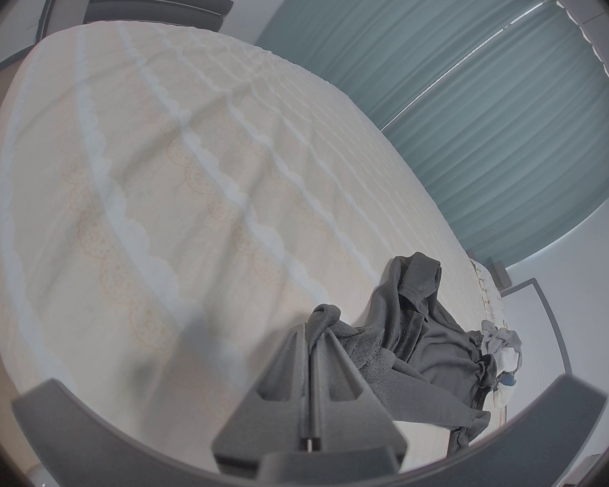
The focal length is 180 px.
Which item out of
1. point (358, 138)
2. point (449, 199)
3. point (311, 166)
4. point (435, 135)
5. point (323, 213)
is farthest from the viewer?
point (449, 199)

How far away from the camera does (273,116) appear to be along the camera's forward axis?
223 mm

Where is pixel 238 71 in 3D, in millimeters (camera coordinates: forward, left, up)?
(229, 116, 291)

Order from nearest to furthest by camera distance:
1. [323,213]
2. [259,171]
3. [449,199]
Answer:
[259,171]
[323,213]
[449,199]

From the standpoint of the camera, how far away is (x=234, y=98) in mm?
186

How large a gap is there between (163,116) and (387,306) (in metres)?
0.27

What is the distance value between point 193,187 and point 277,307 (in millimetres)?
99

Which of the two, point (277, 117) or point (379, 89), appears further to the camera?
point (379, 89)

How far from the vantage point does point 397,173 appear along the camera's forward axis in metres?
0.59

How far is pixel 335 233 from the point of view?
7.45 inches

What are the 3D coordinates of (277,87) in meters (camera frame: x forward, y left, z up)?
(0.292, 0.055, 0.306)

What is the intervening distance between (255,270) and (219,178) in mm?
77

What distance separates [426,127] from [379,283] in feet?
5.06

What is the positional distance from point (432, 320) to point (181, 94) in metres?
0.43

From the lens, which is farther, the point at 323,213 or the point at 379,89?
the point at 379,89

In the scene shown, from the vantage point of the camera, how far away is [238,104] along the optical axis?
7.35 inches

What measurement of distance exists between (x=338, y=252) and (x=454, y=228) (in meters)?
1.73

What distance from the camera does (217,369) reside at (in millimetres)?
79

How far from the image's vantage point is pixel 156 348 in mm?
67

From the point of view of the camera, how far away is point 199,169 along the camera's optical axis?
122 mm

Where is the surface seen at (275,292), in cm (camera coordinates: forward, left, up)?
(12.0, 1.9, -3.3)

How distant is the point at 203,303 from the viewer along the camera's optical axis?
90 millimetres
